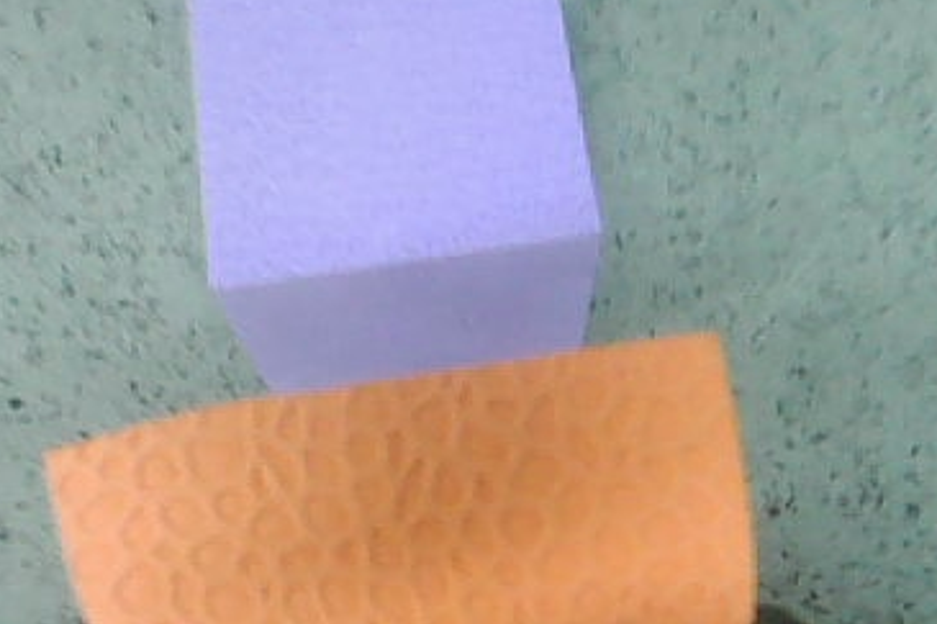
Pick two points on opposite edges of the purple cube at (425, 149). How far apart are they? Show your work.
Physical size ≈ 6.0 cm
Endpoints: (204, 183), (582, 125)
Apparent size = √((582 - 204)² + (183 - 125)²) = 382 px
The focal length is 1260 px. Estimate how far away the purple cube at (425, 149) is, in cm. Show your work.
Distance from the camera = focal length × physical size / apparent size = 1260 × 6.0 / 382 = 19.8 cm
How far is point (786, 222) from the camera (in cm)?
25.6
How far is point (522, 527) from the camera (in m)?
0.104
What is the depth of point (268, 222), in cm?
19.5
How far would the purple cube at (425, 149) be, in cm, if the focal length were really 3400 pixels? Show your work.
Distance from the camera = focal length × physical size / apparent size = 3400 × 6.0 / 382 = 53.4 cm
